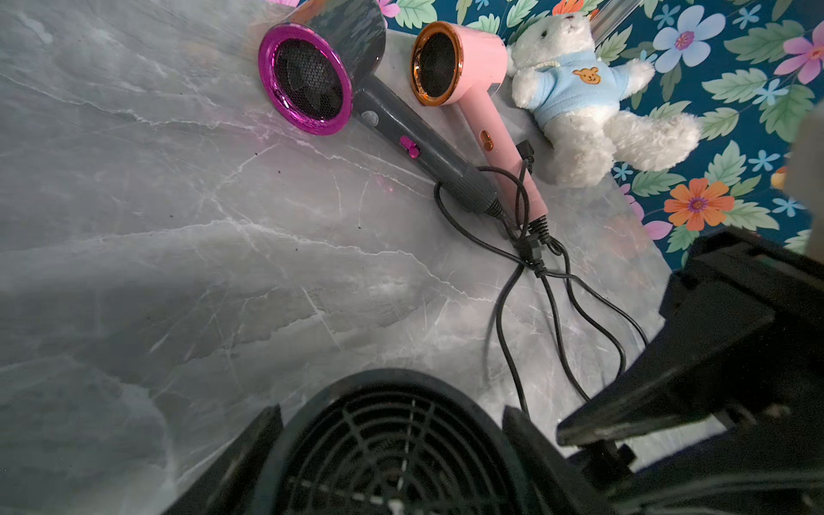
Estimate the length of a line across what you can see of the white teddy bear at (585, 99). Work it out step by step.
Real span ≈ 27.4 cm
Edge pixels: (526, 29), (644, 170)
Apparent span = √((644 - 526)² + (170 - 29)²) = 184 px
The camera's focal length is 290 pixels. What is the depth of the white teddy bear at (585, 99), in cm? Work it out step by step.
Distance from the camera = focal length × real span / apparent span = 290 × 27.4 / 184 = 43.2 cm
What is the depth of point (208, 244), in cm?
18.6
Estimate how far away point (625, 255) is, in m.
0.473
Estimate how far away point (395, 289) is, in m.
0.239
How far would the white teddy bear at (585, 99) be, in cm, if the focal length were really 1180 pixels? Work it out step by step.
Distance from the camera = focal length × real span / apparent span = 1180 × 27.4 / 184 = 175.7 cm
